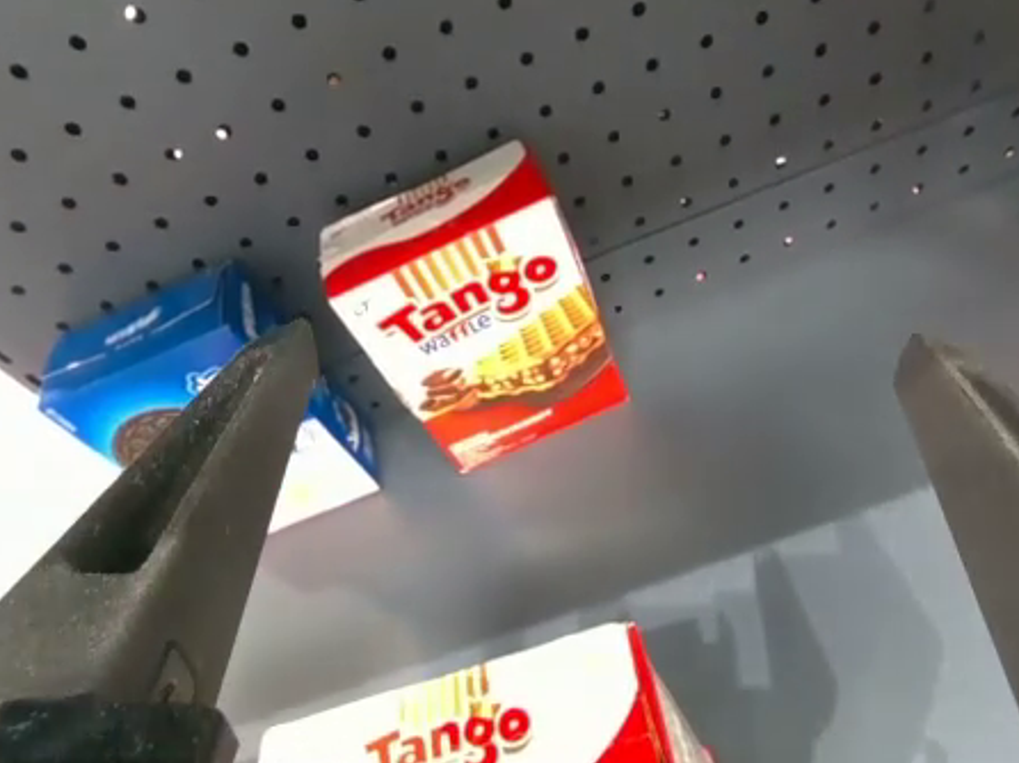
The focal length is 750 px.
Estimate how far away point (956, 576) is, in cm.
29.3
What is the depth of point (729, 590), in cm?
31.8
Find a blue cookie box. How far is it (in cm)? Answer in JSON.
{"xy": [156, 389], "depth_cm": 33.2}
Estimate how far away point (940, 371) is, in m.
0.11
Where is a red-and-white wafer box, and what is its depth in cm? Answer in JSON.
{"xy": [478, 309], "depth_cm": 33.6}
